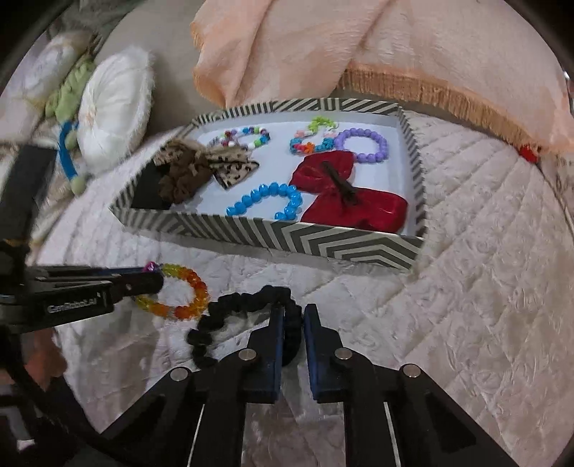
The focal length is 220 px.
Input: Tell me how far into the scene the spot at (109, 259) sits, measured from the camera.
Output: roughly 208 millimetres
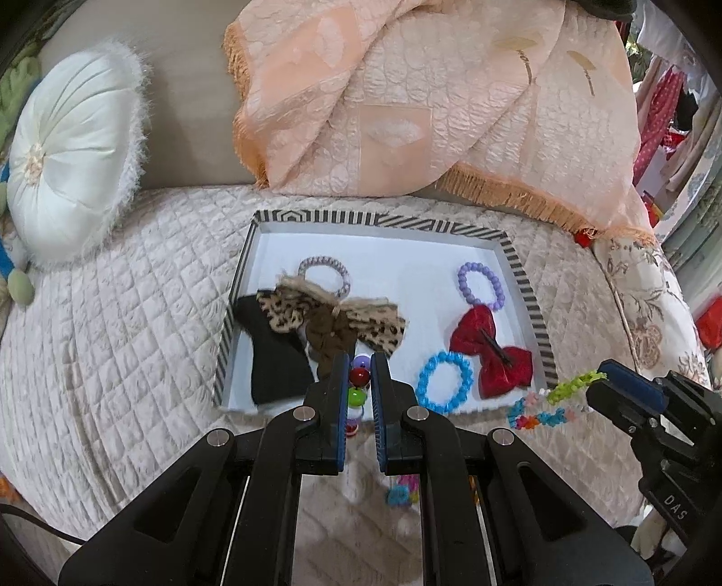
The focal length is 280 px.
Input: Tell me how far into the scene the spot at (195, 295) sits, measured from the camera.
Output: roughly 278 millimetres
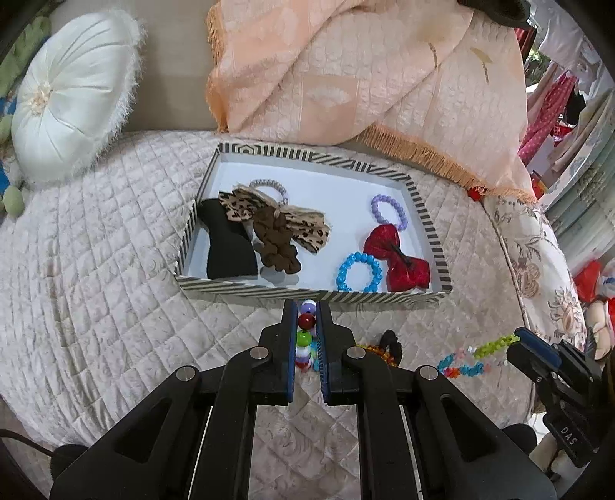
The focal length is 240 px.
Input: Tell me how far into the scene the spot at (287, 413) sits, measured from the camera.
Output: roughly 185 millimetres
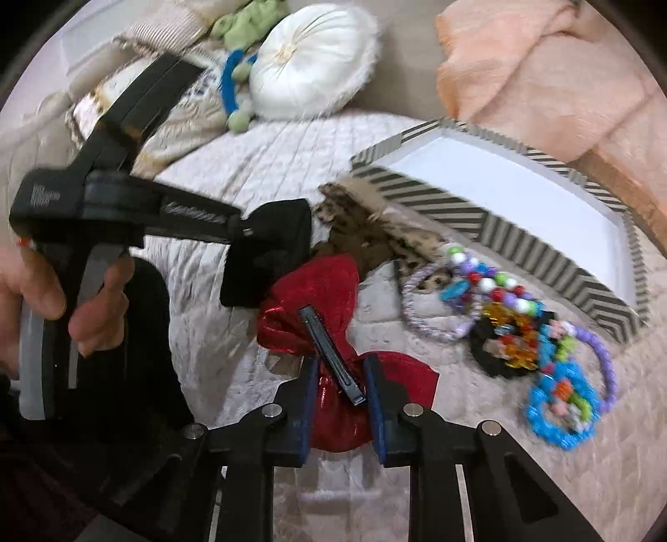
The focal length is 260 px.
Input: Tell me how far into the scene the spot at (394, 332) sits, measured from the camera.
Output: roughly 158 millimetres
